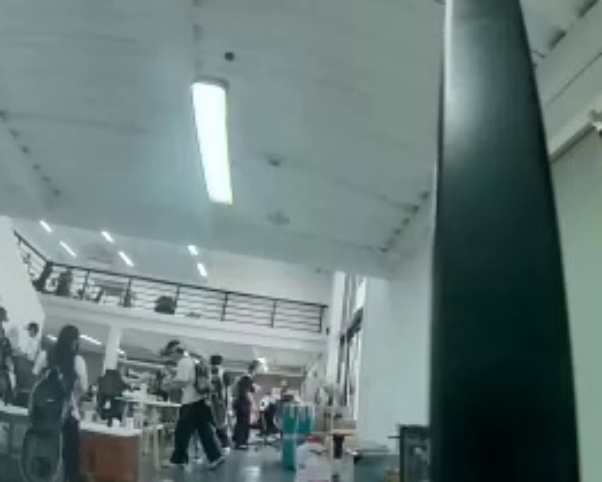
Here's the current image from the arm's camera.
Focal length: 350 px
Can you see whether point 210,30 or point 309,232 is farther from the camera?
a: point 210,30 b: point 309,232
b: point 309,232
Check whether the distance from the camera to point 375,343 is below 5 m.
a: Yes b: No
a: Yes
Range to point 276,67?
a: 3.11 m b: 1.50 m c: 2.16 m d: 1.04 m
c: 2.16 m
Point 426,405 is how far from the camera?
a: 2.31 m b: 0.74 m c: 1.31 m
a: 2.31 m
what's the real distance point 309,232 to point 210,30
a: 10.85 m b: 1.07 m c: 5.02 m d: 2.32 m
d: 2.32 m
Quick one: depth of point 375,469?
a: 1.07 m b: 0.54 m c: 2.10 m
c: 2.10 m
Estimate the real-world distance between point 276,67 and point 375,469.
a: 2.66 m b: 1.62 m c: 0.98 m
a: 2.66 m
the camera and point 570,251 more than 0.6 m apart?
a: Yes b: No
a: Yes
